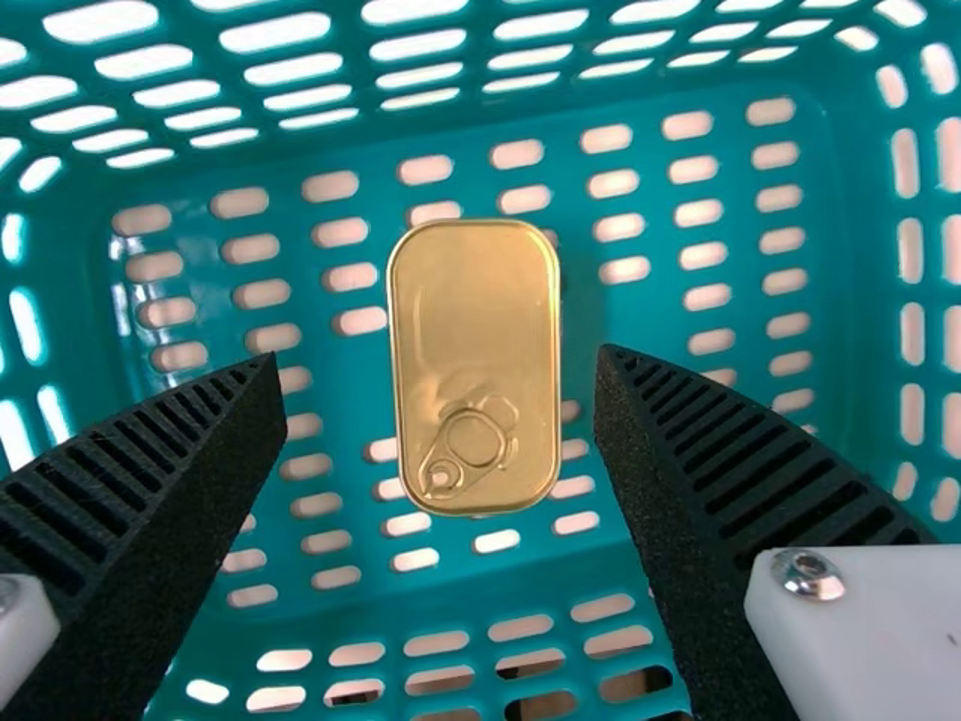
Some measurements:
[request] open gripper how much for the can?
[reply] About 5.7 cm, judging by the image.
[request] what is distance between the basket seen at (662, 323) and the can seen at (475, 346)
[reply] 10.2 cm or so.
[request] Roughly how long would you say the can is?
[reply] It's about 10.2 cm long.
[request] How far does the camera sit from the can?
[reply] It's 19.5 cm away.
[request] Checking: how far is the basket from my camera right now?
[reply] About 25.6 cm.
